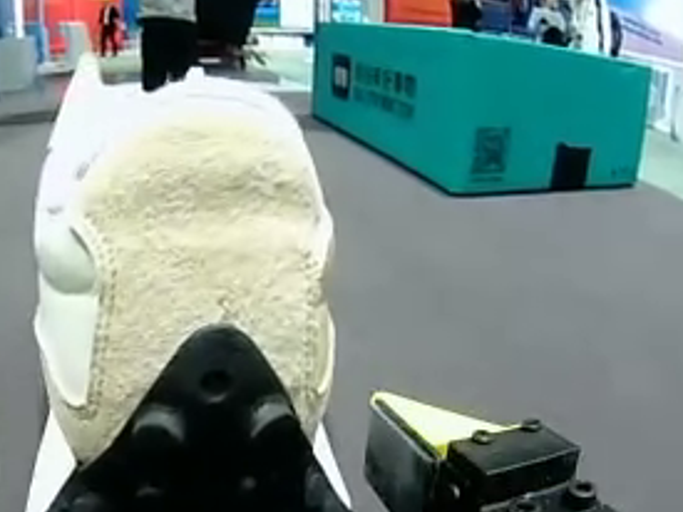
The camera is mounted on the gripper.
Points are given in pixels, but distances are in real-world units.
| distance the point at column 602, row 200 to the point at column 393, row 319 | 35.8 centimeters. |
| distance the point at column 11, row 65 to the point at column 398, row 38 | 671.2 centimeters. |
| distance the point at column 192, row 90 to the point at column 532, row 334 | 22.7 centimeters. |
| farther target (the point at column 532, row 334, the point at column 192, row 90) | The point at column 532, row 334. |
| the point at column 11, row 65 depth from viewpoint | 534.2 centimeters. |
